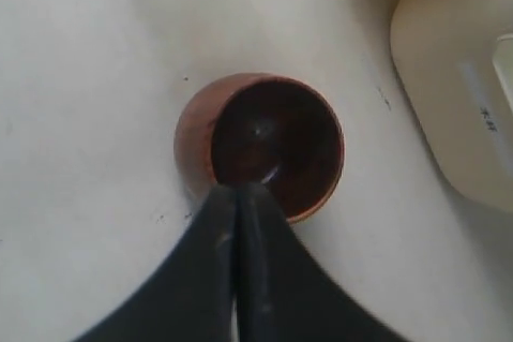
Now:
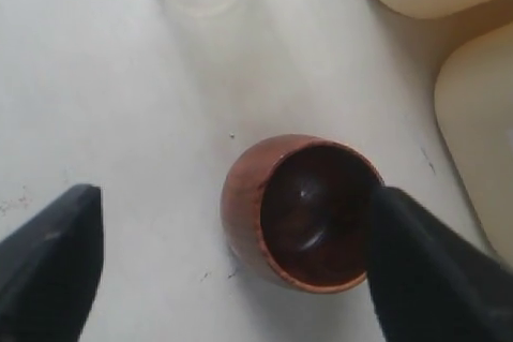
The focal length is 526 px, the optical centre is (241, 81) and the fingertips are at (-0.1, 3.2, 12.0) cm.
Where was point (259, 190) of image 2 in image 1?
[209, 127]
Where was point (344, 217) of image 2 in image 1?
[299, 152]
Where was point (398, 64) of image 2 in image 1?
[354, 3]
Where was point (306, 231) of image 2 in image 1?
[262, 167]
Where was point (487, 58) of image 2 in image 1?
out of view
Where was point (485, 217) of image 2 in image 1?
[438, 148]
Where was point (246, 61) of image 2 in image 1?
[198, 1]
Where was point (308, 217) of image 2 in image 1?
[264, 154]
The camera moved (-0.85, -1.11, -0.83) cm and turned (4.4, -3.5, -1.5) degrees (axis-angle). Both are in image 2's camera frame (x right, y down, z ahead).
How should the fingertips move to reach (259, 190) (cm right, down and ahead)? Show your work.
Match in image 1: (209, 127)
Lens distortion: small
Without the rotation = (209, 127) rotated by (-4.4, 3.5, 1.5) degrees = (239, 167)
Shift in y = 167 - 190 = -23 px
Pixels from centre = 167 - 81 = 86 px
Depth = (focal length × move down - pixels from centre × move ahead) / shift = (526 × (-1.11) - 86 × (-0.83)) / (-23) = (-583.86 - (-71.38)) / (-23) = -512.48 / (-23) = 22.3 cm
Right of the camera = (x - centre x) × depth / focal length = (259 - 241) × 22.3 / 526 = 0.8 cm
Down from the camera = (y - centre y) × depth / focal length = (190 - 81) × 22.3 / 526 = 4.6 cm
From the fingertips = (right, down, depth) - fingertips = (0.8, 4.6, 22.3) - (-0.1, 3.2, 12.0) = (0.9, 1.4, 10.3) cm
Between the fingers? no
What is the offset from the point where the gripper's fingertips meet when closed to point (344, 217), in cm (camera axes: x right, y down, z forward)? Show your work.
Match in image 1: (299, 152)
Lens distortion: small, but the parallax is too slight for a reliable depth
Estimated depth ≈ 27.4 cm
Right of the camera = (x - centre x) × depth / focal length = (344 - 241) × 27.4 / 526 = 5.4 cm
Down from the camera = (y - centre y) × depth / focal length = (217 - 81) × 27.4 / 526 = 7.1 cm
From the fingertips = (right, down, depth) - fingertips = (5.4, 7.1, 27.4) - (-0.1, 3.2, 12.0) = (5.5, 3.9, 15.4) cm
Between the fingers? no
